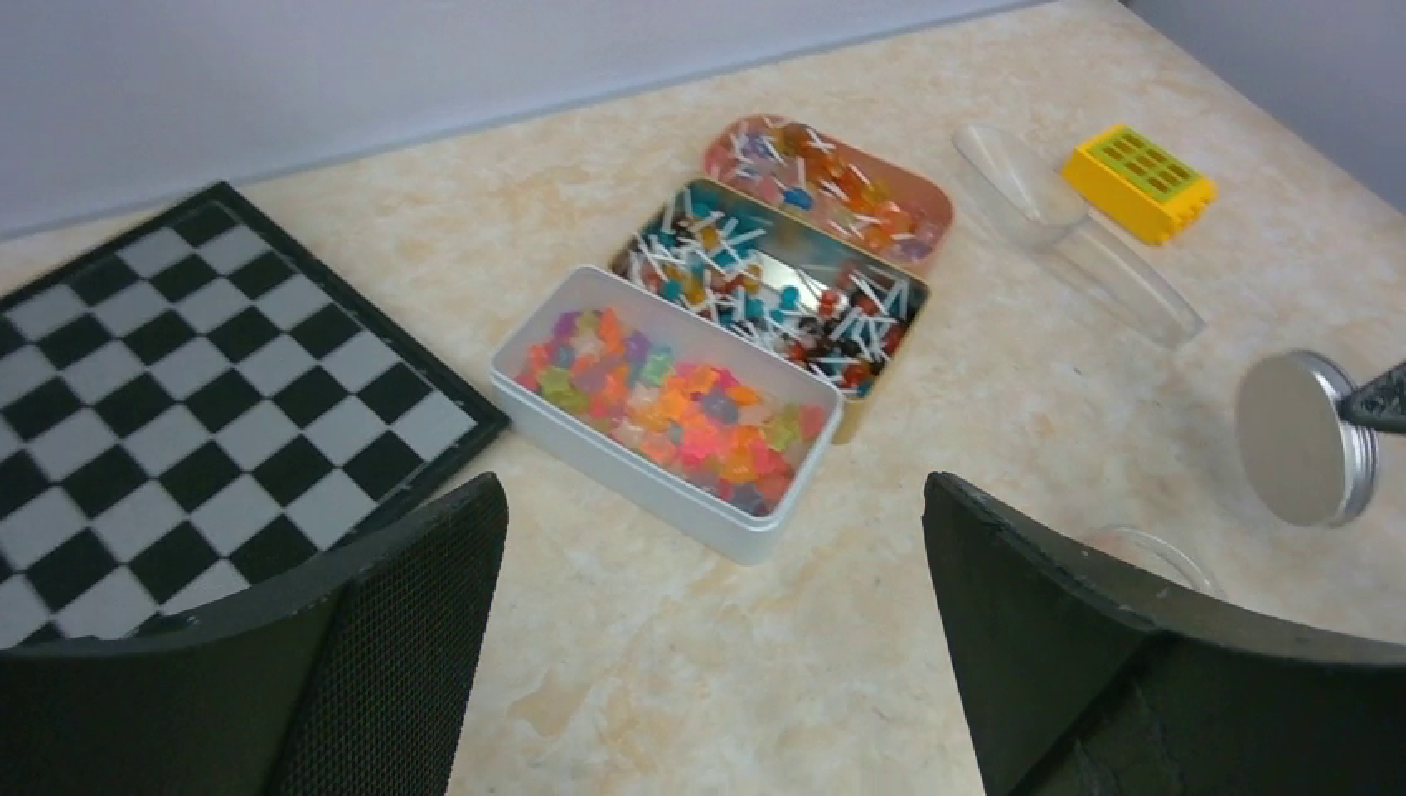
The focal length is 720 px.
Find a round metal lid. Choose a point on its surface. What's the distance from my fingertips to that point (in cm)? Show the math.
Where the fingertips would meet: pixel (714, 491), depth: about 14.9 cm
Round metal lid: pixel (1305, 451), depth: about 32.6 cm
Ahead = object depth - fingertip depth = 32.6 - 14.9 = 17.7 cm
Right of the fingertips: about 27.2 cm
Down from the fingertips: about 0.5 cm
Total distance = sqrt(ahead^2 + right^2 + down^2) = sqrt(17.7^2 + 27.2^2 + 0.5^2) = 32.5 cm
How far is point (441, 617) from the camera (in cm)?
11.1
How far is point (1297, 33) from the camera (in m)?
0.680
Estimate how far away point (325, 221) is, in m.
0.542
